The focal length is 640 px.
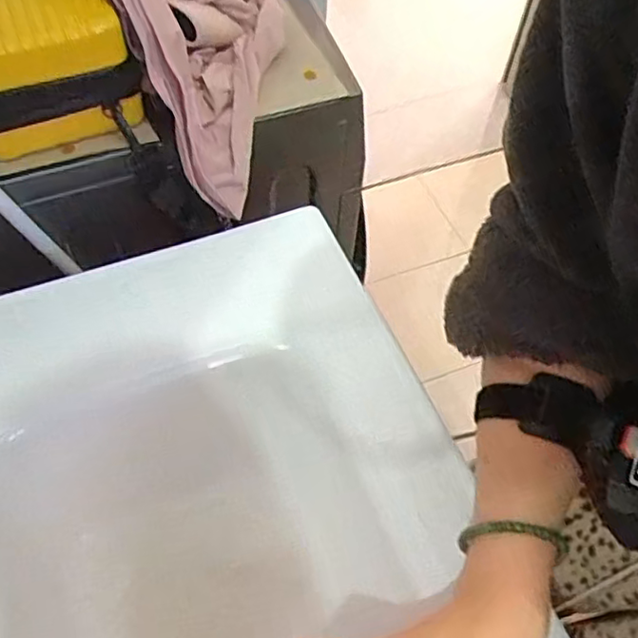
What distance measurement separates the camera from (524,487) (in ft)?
1.140

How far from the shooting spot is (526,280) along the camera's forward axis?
0.341 metres

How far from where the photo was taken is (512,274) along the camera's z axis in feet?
1.137

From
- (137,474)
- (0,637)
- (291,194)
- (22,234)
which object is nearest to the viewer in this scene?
(0,637)

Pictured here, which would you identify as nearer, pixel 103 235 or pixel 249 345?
pixel 249 345

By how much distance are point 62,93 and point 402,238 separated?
135.5 cm

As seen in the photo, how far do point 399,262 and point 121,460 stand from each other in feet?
4.565

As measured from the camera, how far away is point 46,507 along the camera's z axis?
0.503 metres

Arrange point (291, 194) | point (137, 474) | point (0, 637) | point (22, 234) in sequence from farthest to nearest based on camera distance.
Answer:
point (291, 194)
point (22, 234)
point (137, 474)
point (0, 637)

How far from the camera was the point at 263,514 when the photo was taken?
561mm

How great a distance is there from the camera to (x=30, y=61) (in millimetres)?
517

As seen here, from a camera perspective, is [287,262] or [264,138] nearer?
[287,262]

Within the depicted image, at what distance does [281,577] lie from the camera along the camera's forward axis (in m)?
0.545

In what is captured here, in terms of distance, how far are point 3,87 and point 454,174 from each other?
57.27 inches

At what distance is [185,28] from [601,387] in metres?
0.489

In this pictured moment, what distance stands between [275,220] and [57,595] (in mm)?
374

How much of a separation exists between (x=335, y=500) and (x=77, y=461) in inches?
8.75

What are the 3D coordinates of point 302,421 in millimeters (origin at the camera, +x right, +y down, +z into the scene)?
(-15, 92, 570)

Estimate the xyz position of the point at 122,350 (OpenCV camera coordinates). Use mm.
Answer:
(-171, 27, 553)

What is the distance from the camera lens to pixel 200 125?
60.3 centimetres

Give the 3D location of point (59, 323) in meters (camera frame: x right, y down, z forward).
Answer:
(-0.226, 0.004, 0.554)

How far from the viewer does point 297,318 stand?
56.6cm

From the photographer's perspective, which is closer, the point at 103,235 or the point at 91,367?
the point at 91,367
